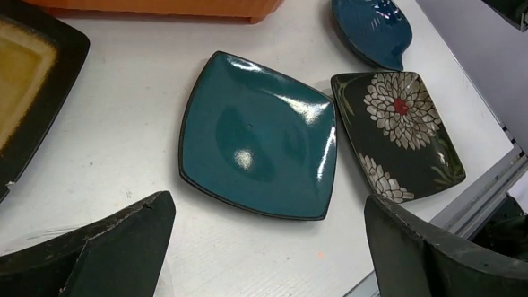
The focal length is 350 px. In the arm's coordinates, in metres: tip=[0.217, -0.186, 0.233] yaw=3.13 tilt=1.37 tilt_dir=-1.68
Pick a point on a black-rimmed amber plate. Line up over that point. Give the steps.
Black-rimmed amber plate: pixel (42, 50)
Spot straight below the gripper: (170, 273)
Offset right in the image ≈ -0.154 m
Offset up in the image ≈ 0.191 m
Image right, in the arm's axes = (cos(yaw), sin(yaw)) = (cos(3.13), sin(3.13)) = (-1.000, 0.012)
Image up, in the arm's axes = (-sin(yaw), cos(yaw)) = (-0.012, -1.000)
Move = offset right × image right + offset up × image up = -0.154 × (-1.000, 0.012) + 0.191 × (-0.012, -1.000) = (0.152, -0.193) m
New position = tip + move = (0.217, -0.186) + (0.152, -0.193) = (0.369, -0.379) m
Distance to move = √(0.152² + (-0.193)²) = 0.246 m
Lined up before moving (within 0.02 m)? 0.246 ≥ 0.02, so no
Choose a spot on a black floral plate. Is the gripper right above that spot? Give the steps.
Black floral plate: pixel (409, 160)
Spot straight below the gripper: (170, 273)
Offset right in the image ≈ 0.304 m
Offset up in the image ≈ 0.177 m
Image right, in the arm's axes = (cos(yaw), sin(yaw)) = (cos(3.13), sin(3.13)) = (-1.000, 0.012)
Image up, in the arm's axes = (-sin(yaw), cos(yaw)) = (-0.012, -1.000)
Move = offset right × image right + offset up × image up = 0.304 × (-1.000, 0.012) + 0.177 × (-0.012, -1.000) = (-0.306, -0.173) m
New position = tip + move = (0.217, -0.186) + (-0.306, -0.173) = (-0.089, -0.359) m
Distance to move = √((-0.306)² + (-0.173)²) = 0.352 m
Lined up (within 0.02 m)? 0.352 ≥ 0.02, so no
